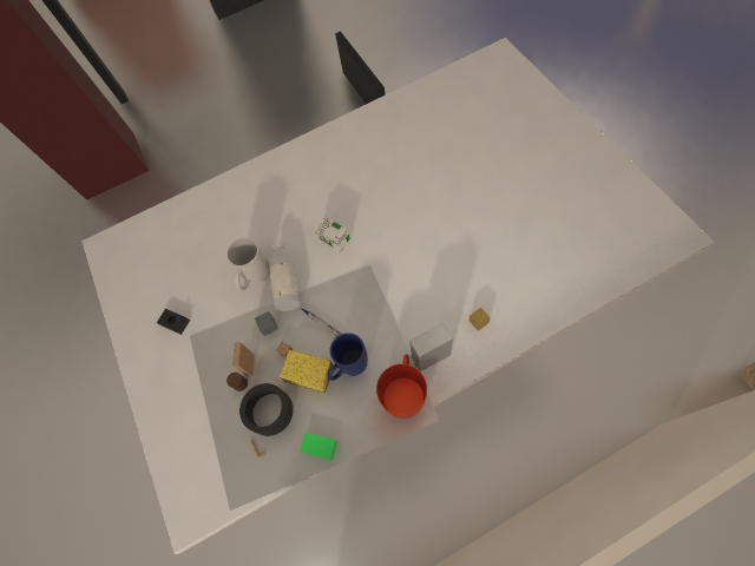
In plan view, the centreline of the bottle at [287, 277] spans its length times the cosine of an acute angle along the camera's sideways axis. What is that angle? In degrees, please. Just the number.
78
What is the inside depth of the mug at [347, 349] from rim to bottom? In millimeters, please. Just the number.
87
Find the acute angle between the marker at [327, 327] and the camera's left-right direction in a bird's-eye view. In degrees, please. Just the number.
36
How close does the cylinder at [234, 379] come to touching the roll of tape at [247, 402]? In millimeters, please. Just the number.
29
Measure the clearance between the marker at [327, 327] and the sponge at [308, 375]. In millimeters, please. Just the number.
55
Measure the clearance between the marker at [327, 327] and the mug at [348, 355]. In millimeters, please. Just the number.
10
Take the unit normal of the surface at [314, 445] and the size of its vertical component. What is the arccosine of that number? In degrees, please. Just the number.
0
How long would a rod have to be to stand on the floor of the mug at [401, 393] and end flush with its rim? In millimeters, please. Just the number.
85
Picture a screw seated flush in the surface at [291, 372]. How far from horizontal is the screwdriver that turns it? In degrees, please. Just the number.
90
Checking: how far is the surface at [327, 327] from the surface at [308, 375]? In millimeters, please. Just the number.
123
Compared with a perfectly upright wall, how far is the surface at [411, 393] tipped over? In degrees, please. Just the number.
90
